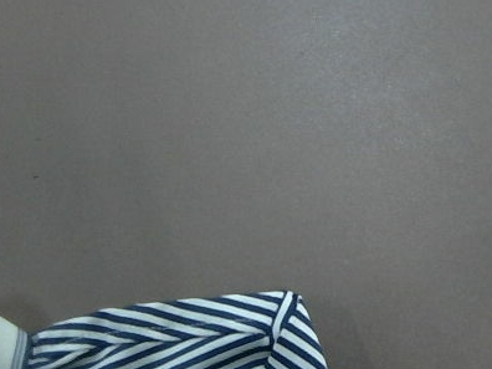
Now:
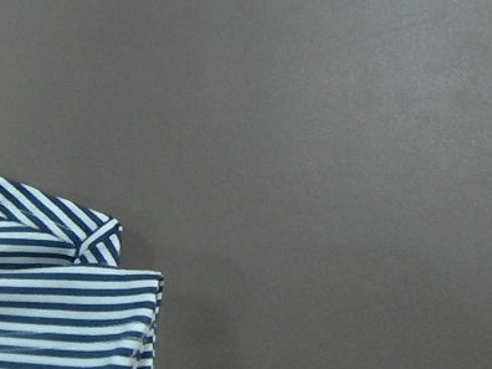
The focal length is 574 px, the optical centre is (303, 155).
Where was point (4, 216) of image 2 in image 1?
[178, 339]
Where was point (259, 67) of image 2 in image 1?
[344, 99]
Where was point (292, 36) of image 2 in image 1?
[359, 60]
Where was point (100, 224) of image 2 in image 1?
[278, 301]
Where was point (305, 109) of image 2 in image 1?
[406, 118]
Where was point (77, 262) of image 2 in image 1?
[277, 349]
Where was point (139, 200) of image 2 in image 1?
[299, 266]
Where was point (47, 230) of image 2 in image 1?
[230, 331]
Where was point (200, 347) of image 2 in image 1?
out of view
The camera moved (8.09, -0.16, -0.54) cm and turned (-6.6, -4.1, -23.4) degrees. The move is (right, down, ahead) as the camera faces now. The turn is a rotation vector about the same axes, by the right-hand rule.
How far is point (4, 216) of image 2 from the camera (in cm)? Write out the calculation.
In image 1: (178, 339)
Lens distortion: small
With the camera's turn undone = (178, 339) rotated by (6.6, 4.1, 23.4) degrees = (175, 214)
Disparity in x = 175 − 4 = 171 px
Pixels from centre = 175 − 303 = -128 px
Depth = (focal length × move right − pixels from centre × move ahead) ÷ disparity = (574 × 8.09 − (-128) × (-0.54)) ÷ 171 = (4643.66 − 69.12) ÷ 171 = 4574.54 ÷ 171 = 26.8 cm
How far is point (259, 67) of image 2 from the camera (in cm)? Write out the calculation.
In image 1: (344, 99)
Lens distortion: small
With the camera's turn undone = (344, 99) rotated by (6.6, 4.1, 23.4) degrees = (418, 62)
Disparity in x = 418 − 259 = 159 px
Pixels from centre = 418 − 303 = 115 px
Depth = (focal length × move right − pixels from centre × move ahead) ÷ disparity = (574 × 8.09 − 115 × (-0.54)) ÷ 159 = (4643.66 − (-62.1)) ÷ 159 = 4705.76 ÷ 159 = 29.6 cm
